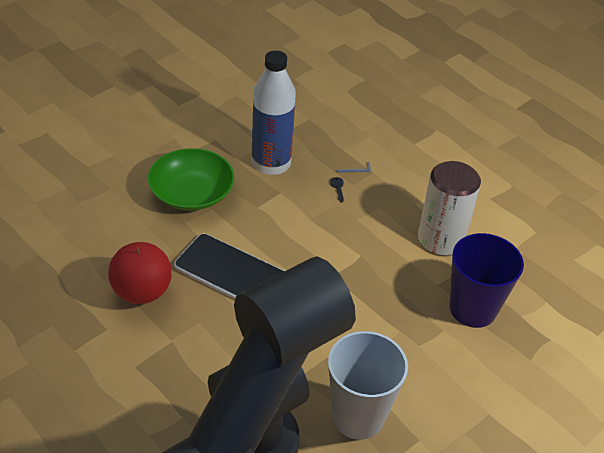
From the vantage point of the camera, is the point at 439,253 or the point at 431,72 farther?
the point at 431,72

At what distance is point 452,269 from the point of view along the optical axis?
115.4cm

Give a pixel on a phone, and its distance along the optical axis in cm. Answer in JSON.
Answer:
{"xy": [223, 266], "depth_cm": 123.2}

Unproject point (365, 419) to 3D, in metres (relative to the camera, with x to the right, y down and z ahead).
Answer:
(0.070, 0.213, 1.029)

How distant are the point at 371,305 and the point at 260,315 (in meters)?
0.452

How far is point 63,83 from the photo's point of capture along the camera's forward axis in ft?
4.892

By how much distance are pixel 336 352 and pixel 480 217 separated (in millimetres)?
399

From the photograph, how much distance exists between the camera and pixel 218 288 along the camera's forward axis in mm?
1207

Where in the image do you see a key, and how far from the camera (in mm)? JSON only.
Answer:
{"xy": [338, 186], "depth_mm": 1357}

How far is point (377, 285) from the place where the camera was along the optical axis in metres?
1.236

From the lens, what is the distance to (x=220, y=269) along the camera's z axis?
122.8cm

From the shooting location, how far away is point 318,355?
1.151m

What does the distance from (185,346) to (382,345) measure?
0.255 m

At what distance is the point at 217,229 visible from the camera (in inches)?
50.72

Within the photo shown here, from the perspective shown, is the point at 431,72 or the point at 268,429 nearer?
the point at 268,429

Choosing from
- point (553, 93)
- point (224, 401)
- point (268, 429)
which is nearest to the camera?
point (224, 401)

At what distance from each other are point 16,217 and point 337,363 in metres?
0.518

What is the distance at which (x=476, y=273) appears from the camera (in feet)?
3.984

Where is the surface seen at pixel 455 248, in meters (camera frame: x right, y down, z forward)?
(0.190, 0.028, 1.155)
